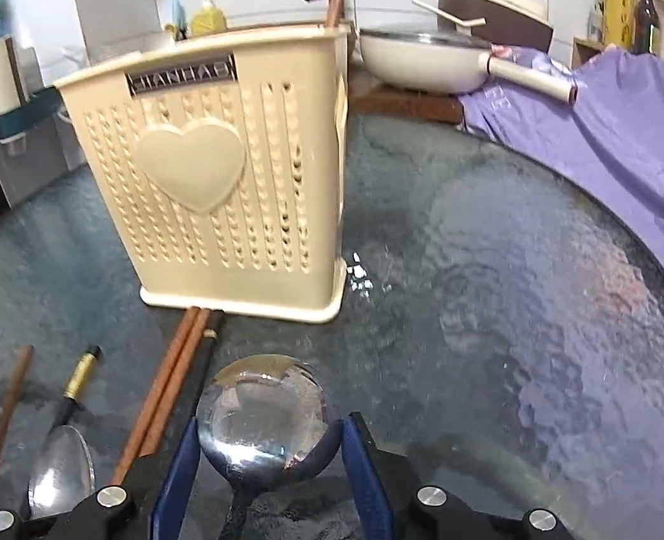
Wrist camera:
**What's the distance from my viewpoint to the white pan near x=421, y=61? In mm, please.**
That's 644 mm.

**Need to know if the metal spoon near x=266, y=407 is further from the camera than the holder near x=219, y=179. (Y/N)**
N

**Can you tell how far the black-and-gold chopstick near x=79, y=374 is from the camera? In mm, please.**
182 mm, roughly.

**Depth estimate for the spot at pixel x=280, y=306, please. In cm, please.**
I'd estimate 22.5 cm.

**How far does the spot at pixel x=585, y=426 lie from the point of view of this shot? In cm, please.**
It's 16.8 cm away.

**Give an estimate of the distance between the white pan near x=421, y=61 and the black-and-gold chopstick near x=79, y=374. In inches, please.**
I get 28.4 in.

